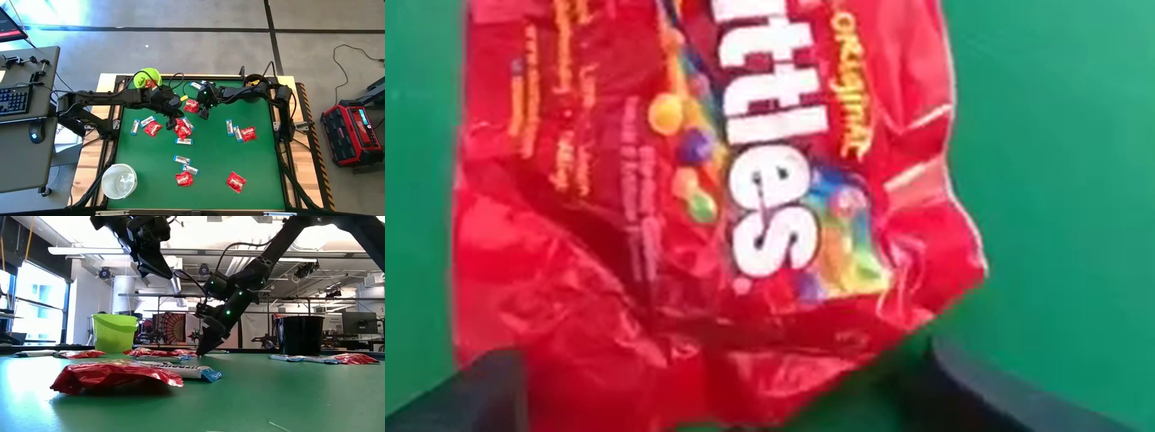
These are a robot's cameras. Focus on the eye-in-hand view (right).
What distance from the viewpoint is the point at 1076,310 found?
11.2 centimetres

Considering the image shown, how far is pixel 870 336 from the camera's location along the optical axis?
101 mm

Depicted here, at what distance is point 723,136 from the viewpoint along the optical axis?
0.10 m

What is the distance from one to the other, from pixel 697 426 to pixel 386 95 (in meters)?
0.06

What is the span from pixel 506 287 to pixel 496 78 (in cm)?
2.7

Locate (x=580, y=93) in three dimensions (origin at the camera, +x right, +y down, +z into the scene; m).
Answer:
(-0.024, -0.015, 0.102)

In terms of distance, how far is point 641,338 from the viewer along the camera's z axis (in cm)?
10.0

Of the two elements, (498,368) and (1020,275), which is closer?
(498,368)

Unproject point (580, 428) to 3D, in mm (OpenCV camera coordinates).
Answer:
(-23, 26, 99)

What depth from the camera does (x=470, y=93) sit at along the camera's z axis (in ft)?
0.34

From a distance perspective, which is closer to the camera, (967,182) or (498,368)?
(498,368)

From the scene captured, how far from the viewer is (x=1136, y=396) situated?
0.11m

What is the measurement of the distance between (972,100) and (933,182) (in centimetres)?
1.9

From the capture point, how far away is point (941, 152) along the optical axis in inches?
4.20

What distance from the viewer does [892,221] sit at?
4.06 inches

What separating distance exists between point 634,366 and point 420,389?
0.03 metres

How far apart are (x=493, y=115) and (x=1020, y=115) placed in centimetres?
7.1

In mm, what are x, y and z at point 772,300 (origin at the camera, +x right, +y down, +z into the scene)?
(0, 10, 98)

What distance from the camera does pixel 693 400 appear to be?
0.330ft
